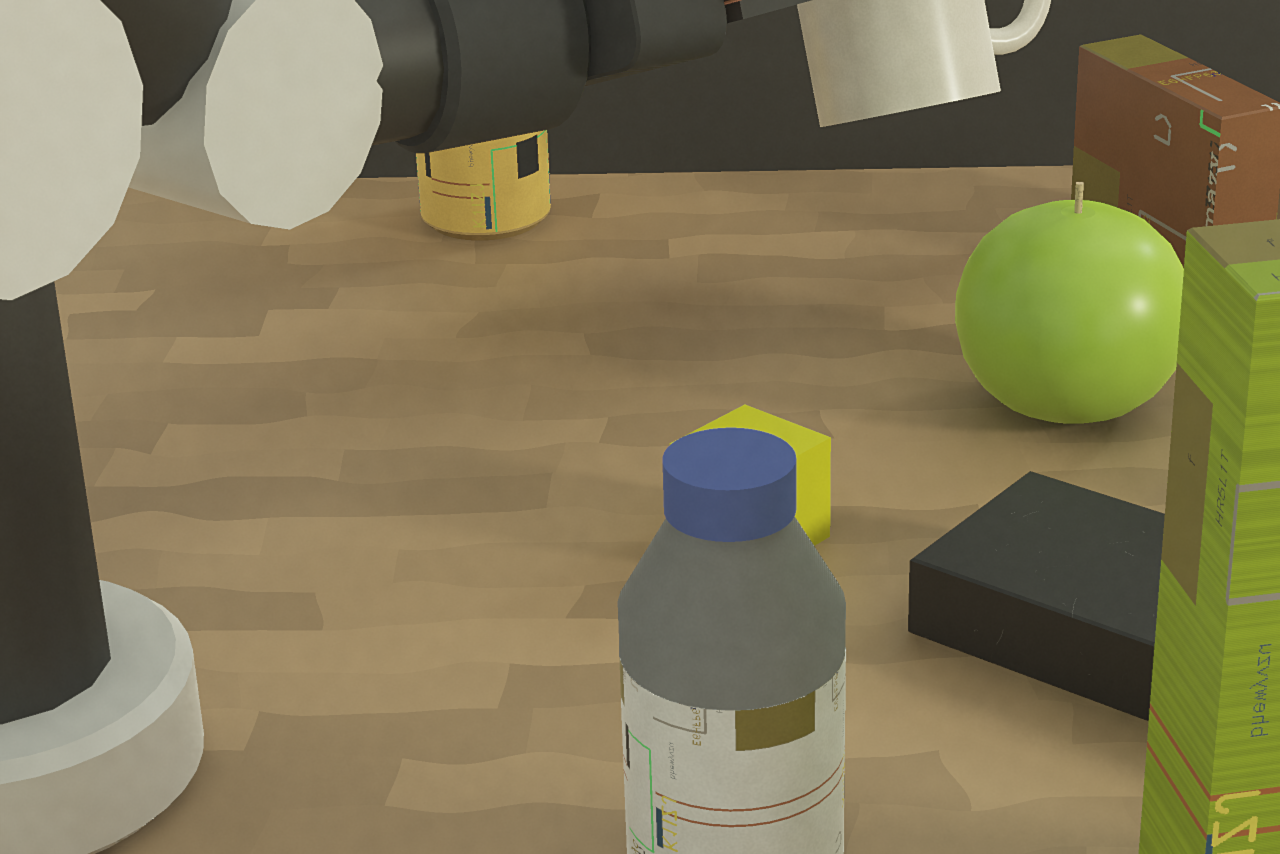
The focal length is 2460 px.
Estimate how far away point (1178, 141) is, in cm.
90.2
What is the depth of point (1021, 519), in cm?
71.9
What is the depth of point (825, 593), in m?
0.556
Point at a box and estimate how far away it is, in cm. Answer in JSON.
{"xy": [1173, 139], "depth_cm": 90.5}
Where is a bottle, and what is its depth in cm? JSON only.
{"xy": [732, 662], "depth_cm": 54.4}
